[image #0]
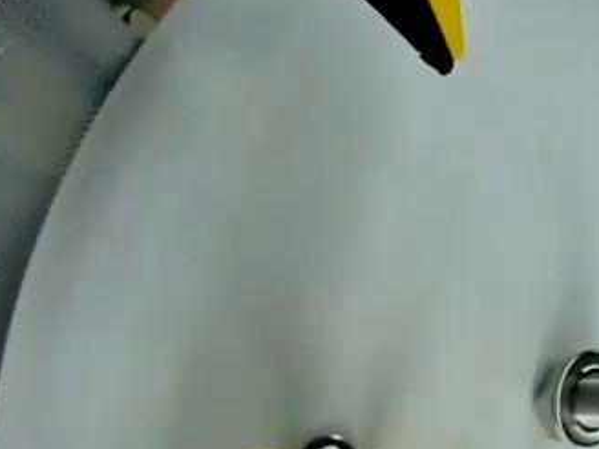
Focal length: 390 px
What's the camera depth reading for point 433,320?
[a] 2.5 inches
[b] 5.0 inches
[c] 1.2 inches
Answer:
[b]
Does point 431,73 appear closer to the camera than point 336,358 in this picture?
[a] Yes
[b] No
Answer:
[b]
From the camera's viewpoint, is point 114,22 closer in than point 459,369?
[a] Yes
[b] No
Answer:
[b]
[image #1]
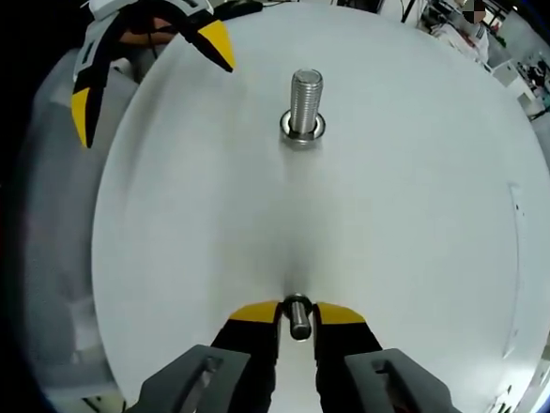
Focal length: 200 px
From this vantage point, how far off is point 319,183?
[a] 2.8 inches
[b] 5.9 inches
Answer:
[b]
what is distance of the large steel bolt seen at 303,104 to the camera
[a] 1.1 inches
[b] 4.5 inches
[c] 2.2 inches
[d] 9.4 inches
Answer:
[b]
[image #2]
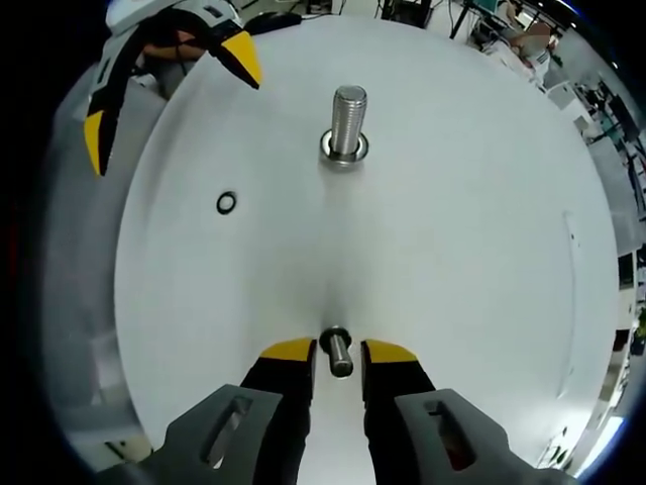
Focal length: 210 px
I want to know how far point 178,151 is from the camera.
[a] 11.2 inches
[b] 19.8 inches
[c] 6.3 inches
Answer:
[c]
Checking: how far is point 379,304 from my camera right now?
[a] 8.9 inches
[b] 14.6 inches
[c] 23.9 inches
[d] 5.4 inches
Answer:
[d]
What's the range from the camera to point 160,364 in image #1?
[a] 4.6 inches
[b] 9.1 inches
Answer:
[a]
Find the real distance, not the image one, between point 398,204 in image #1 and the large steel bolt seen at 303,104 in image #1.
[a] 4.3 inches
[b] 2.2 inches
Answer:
[a]
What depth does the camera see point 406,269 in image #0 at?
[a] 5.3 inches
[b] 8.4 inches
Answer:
[a]
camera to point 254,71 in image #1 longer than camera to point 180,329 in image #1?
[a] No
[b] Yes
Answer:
[b]
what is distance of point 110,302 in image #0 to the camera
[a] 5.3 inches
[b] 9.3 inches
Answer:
[a]
